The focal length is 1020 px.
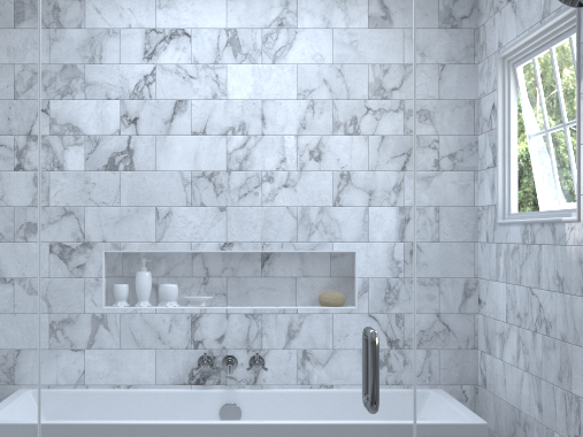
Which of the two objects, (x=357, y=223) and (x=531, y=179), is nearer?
(x=357, y=223)

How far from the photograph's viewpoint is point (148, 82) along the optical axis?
6.97 meters

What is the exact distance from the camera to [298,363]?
6.18 metres

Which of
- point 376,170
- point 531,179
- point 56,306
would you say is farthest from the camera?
point 531,179

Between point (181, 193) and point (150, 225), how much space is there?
30 cm

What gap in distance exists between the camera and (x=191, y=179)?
665cm

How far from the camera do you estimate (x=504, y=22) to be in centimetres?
703

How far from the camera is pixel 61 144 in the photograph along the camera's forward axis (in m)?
6.77

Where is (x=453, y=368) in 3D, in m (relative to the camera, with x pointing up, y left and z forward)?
(-0.93, -1.00, 6.36)

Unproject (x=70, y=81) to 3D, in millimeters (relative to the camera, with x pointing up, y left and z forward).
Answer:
(948, 1524, 6972)

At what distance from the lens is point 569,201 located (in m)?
6.31

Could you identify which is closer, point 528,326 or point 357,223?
point 528,326

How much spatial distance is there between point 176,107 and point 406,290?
1.97m

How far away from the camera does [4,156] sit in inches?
266

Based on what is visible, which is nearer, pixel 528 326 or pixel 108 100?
pixel 528 326

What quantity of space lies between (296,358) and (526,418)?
138cm

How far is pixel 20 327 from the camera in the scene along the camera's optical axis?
6.27 meters

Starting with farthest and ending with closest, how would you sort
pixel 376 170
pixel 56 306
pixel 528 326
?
pixel 376 170
pixel 56 306
pixel 528 326

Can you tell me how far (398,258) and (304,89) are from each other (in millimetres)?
1361

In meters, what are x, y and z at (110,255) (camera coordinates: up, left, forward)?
(-0.24, 1.16, 6.52)

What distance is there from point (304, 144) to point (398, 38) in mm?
1112

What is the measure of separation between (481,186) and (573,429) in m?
2.03

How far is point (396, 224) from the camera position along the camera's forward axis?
666 cm
